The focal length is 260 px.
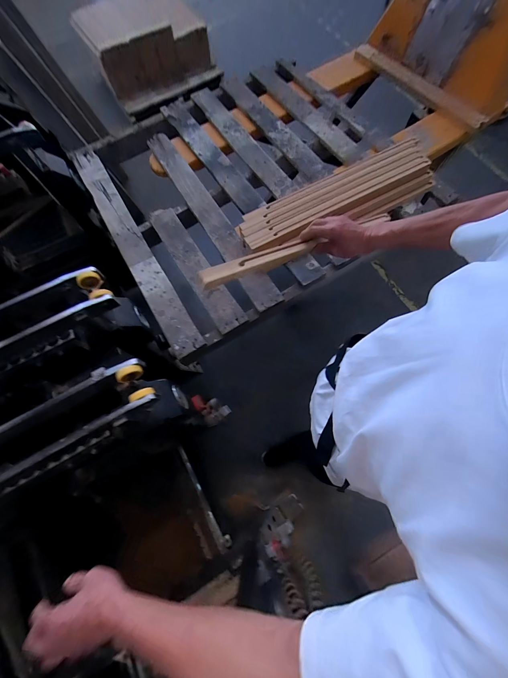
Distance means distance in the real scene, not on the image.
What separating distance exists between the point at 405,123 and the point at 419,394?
190.1 centimetres

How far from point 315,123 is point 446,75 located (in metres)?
0.53

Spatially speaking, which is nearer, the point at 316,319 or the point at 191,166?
the point at 191,166

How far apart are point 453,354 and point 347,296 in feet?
4.65

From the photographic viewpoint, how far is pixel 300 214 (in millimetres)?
788

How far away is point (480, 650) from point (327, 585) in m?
1.24

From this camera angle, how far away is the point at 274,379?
174.9 centimetres

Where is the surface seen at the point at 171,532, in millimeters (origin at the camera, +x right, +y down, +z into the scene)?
(-449, 1050, 1409)

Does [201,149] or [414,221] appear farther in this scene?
[201,149]

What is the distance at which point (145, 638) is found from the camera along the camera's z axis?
0.31 m

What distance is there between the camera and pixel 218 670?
0.26m

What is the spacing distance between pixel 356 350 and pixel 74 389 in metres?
0.53

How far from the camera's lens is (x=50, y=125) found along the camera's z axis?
1.42 metres

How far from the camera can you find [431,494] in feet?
0.62

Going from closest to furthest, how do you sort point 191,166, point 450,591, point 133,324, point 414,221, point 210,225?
point 450,591, point 414,221, point 133,324, point 210,225, point 191,166

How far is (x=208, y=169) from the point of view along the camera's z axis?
40.61 inches

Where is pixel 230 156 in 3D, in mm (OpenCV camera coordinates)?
(-96, -734, 1048)

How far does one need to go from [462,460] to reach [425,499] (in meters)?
0.05

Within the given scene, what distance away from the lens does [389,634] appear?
189 millimetres

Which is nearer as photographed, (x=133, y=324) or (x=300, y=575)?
(x=133, y=324)

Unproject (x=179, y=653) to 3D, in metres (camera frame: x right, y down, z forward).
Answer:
(-0.083, 0.347, 0.287)

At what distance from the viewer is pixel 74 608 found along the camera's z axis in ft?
1.15

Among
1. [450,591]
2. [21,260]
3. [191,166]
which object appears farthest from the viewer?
[21,260]
